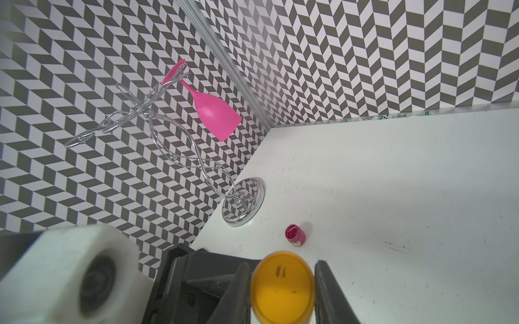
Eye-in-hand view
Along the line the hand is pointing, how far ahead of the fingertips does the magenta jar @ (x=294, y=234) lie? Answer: About 20.9 centimeters.
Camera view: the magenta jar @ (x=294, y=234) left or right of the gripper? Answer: The answer is right.
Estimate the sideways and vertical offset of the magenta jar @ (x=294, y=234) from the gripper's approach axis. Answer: Shift 3.8 centimeters to the right and 18.3 centimeters down.
